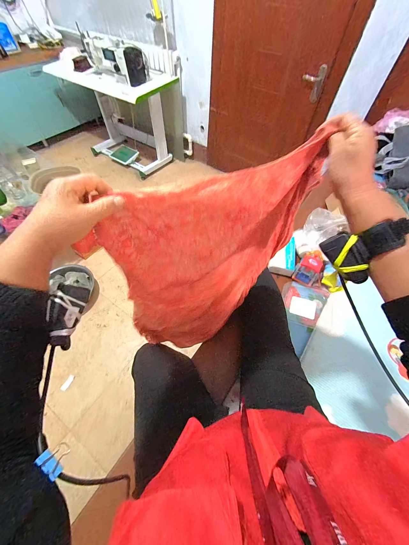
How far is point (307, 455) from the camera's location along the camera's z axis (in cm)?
25.1

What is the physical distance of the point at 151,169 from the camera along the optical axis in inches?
85.14

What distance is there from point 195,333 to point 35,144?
2575mm

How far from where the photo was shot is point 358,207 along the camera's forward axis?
0.972ft

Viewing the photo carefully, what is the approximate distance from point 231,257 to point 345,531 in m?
0.36

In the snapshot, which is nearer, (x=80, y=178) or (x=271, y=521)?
(x=271, y=521)

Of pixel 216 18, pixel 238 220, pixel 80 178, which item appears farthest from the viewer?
pixel 216 18

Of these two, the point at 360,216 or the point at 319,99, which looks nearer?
the point at 360,216

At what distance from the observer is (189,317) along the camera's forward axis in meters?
0.52

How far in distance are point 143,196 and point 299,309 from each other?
64.4cm

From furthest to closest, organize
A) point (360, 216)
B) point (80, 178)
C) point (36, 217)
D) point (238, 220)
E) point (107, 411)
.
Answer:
point (107, 411) → point (238, 220) → point (360, 216) → point (80, 178) → point (36, 217)

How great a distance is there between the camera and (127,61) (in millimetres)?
1566

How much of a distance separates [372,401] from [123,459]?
644 mm

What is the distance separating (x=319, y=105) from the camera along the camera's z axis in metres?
1.58

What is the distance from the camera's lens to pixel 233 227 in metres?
0.37

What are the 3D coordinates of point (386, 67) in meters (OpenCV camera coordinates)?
(1.069, -1.206, 1.293)

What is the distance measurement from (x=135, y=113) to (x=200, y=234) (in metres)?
2.12

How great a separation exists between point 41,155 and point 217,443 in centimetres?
284.4

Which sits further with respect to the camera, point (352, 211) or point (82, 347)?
point (82, 347)

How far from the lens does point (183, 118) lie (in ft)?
6.80

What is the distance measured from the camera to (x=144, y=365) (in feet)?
1.91

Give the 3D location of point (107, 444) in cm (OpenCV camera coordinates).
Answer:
(-44.4, 78.8, 100.9)

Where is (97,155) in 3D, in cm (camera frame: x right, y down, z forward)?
(-109.8, -120.7, 226.5)
